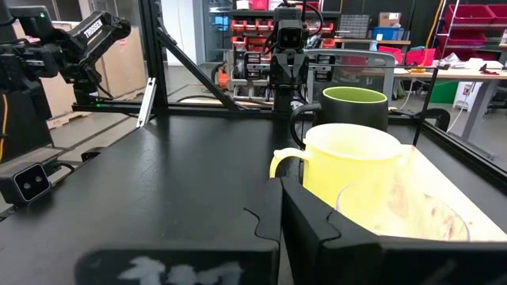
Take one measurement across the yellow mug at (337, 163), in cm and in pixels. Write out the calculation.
Physical size ≈ 9.4 cm
Edge pixels: (283, 149), (393, 178)
Size in the image = √((393 - 283)² + (178 - 149)²) = 114 px
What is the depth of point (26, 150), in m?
2.05
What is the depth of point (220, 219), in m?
0.33
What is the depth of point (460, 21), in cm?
365.8
